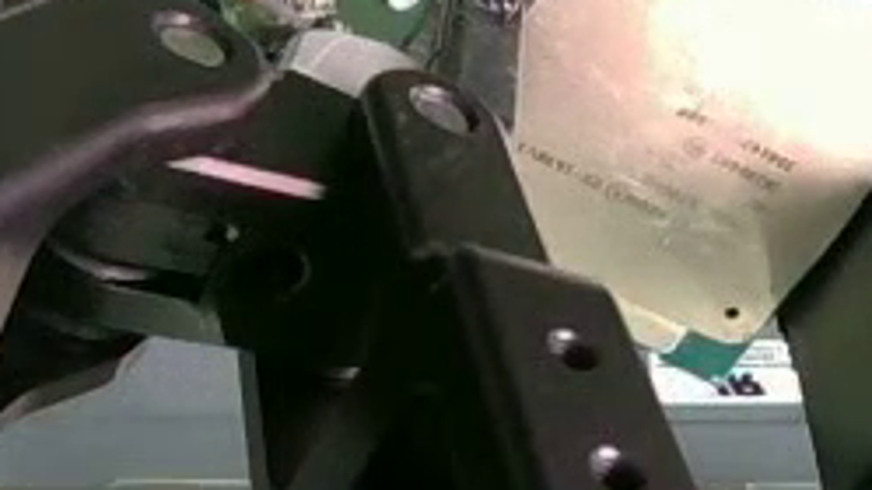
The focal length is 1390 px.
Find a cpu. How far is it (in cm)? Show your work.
Pixel: (716, 110)
Endpoints: (518, 26), (851, 212)
Size in the image = √((851 - 518)² + (212 - 26)²) = 381 px
Physical size ≈ 4.2 cm
Depth = focal length × physical size / size in the image = 1390 × 4.2 / 381 = 15.3 cm
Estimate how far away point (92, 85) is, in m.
0.097
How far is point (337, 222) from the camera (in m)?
0.110
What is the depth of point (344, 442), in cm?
10.0
